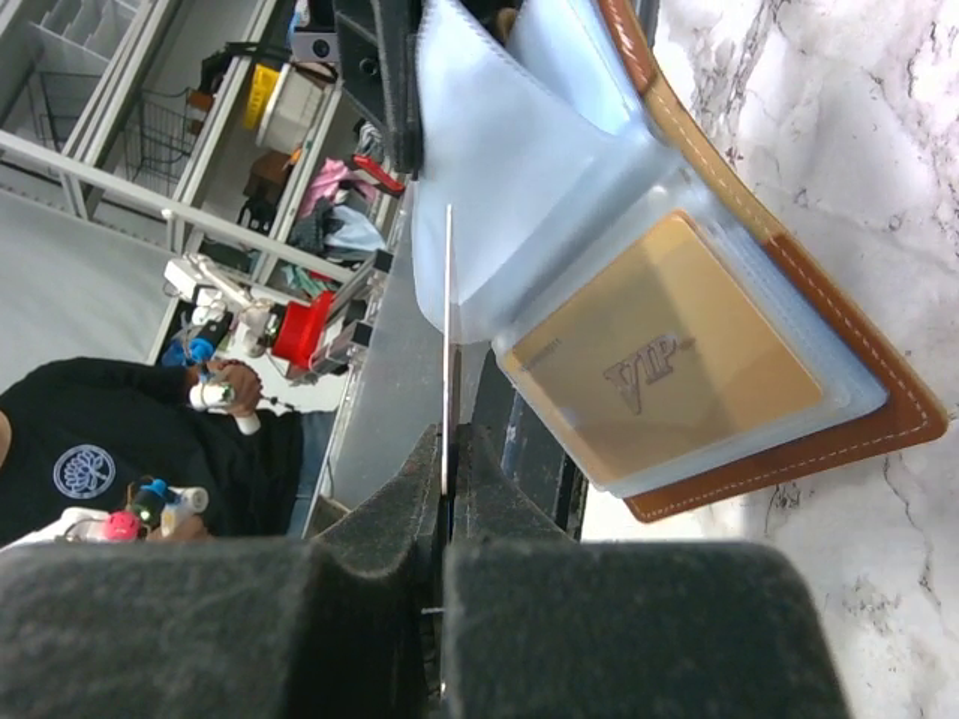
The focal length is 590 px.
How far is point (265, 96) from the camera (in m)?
2.122
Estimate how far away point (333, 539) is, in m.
0.079
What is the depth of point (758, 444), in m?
0.148
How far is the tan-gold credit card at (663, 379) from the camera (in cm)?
15.5
